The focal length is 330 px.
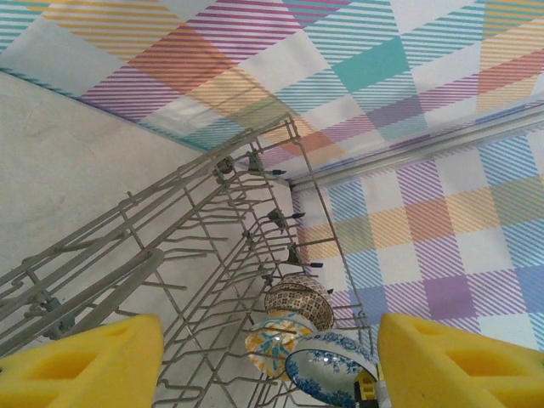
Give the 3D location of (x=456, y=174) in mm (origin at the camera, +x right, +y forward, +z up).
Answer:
(424, 741, 68)

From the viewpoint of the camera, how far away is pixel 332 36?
0.377 meters

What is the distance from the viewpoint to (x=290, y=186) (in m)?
0.915

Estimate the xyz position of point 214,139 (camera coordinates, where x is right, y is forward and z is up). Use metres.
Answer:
(-0.092, 0.582, 0.113)

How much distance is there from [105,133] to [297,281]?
0.348 meters

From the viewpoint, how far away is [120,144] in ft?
1.400

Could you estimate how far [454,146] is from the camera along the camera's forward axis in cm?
73.6

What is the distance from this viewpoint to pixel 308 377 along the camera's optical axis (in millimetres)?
417

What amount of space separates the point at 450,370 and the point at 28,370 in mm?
79

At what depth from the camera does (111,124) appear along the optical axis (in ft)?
1.387

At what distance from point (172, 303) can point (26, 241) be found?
0.576 ft

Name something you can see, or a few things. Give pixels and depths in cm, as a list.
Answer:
- floral orange bowl (272, 342): 45.7 cm
- blue-and-white bowl (331, 371): 40.3 cm
- brown-patterned bowl (299, 297): 51.1 cm

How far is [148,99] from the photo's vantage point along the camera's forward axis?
43.6 centimetres

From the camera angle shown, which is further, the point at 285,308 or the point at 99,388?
the point at 285,308

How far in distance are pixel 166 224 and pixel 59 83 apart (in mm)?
209

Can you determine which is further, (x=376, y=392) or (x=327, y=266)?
(x=327, y=266)

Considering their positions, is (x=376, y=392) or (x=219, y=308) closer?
(x=376, y=392)

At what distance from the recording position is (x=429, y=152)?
2.474 ft
